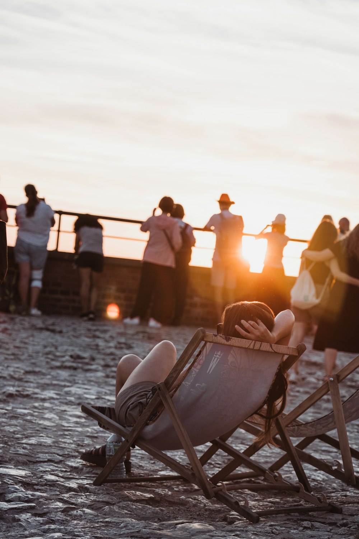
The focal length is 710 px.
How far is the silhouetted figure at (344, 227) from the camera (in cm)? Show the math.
Edges: (342, 217), (343, 238)
True size ~ 32.8 cm
Size in pixels = sqrt((343 - 342)**2 + (238 - 217)**2) = 21 px
Depth = focal length * true size / size in pixels = 710 * 32.8 / 21 = 1109.0 cm
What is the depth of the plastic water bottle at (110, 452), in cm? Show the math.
Edges: (113, 433), (117, 478)
True size ~ 25.2 cm
Size in pixels = sqrt((117 - 113)**2 + (478 - 433)**2) = 45 px
Depth = focal length * true size / size in pixels = 710 * 25.2 / 45 = 397.6 cm
